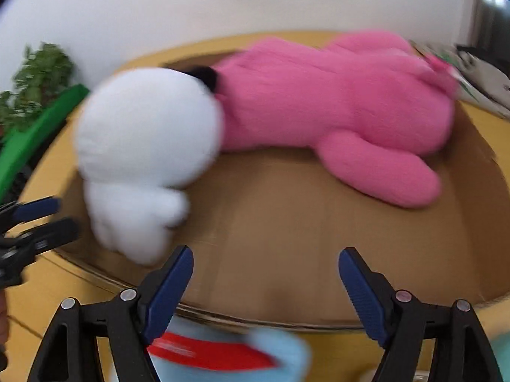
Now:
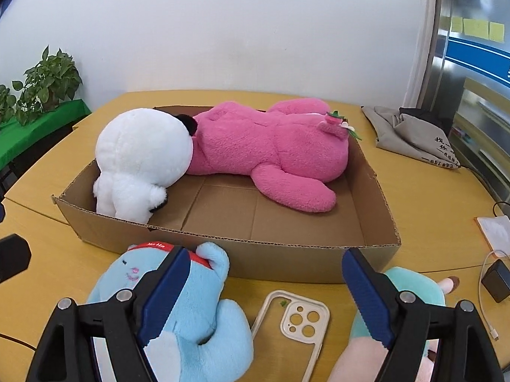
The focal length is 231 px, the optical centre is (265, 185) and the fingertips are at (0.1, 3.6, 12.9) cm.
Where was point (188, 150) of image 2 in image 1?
[213, 122]
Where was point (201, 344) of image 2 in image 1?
out of view
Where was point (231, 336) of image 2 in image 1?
out of view
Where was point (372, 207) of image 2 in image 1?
[487, 200]
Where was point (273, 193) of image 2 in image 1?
[355, 180]
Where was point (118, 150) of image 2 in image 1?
[101, 148]
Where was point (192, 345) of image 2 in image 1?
out of view
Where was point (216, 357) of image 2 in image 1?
out of view
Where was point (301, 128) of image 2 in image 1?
[393, 76]
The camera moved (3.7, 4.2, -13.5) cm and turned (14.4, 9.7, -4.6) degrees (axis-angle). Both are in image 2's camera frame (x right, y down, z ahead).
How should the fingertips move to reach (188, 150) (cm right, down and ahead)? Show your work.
Match in image 1: (213, 122)
Lens distortion: small
With the camera's turn undone = (213, 122) rotated by (-14.4, -9.7, 4.6) degrees = (176, 174)
Shift in y = 174 - 150 = 24 px
Pixels from centre = 174 - 185 = -11 px
Depth = (focal length * move down - pixels from centre * move ahead) / shift = (231 * 4.2 - (-11) * (-13.5)) / 24 = (970.2 - 148.5) / 24 = 821.7 / 24 = 34.2 cm
Right of the camera ~ -12.0 cm
Down from the camera ~ -5.4 cm
From the fingertips = (right, down, depth) - fingertips = (-12.0, -5.4, 34.2) - (0.1, 3.6, 12.9) = (-12.1, -9.0, 21.3) cm
Between the fingers? no
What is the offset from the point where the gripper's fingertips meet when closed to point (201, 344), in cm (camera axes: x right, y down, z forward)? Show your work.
Match in image 1: out of view, so can't triangulate
Estimated depth ~ 15.6 cm
Right of the camera ~ -5.5 cm
Down from the camera ~ 13.6 cm
From the fingertips = (right, down, depth) - fingertips = (-5.5, 13.6, 15.6) - (0.1, 3.6, 12.9) = (-5.6, 10.0, 2.7) cm
Between the fingers? no
